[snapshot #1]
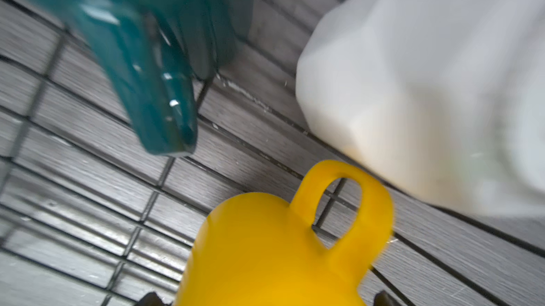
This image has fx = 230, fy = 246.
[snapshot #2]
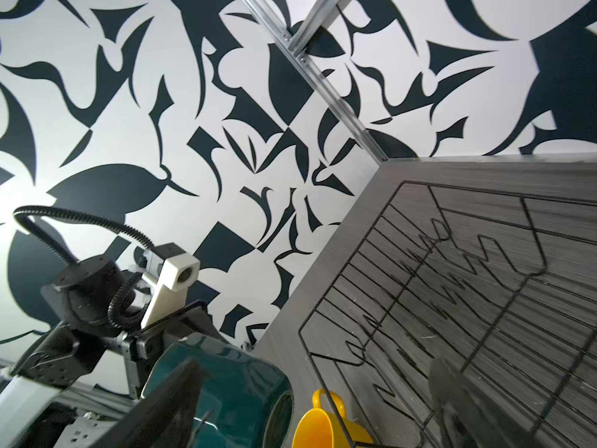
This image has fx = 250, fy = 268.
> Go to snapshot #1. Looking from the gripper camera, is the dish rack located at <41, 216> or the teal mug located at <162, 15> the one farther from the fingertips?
dish rack
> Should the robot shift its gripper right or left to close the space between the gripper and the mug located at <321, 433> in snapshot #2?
right
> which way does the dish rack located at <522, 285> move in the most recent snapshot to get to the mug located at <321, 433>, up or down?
down
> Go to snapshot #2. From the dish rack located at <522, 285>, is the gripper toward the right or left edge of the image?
left
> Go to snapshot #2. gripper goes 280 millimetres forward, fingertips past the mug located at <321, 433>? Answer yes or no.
yes
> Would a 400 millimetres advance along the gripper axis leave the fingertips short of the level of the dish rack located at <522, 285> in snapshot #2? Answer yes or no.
no
